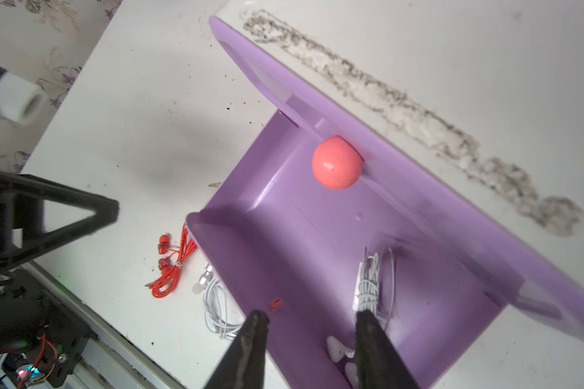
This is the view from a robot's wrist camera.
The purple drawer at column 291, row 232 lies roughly 16.4 cm from the fingertips.
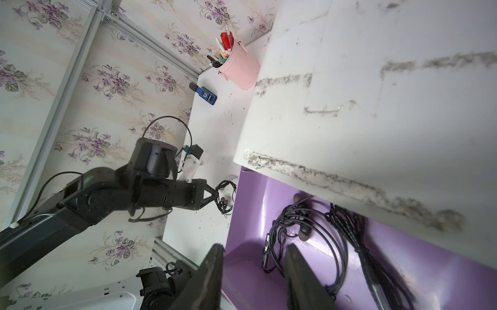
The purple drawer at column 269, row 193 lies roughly 12.9 cm from the fingertips.
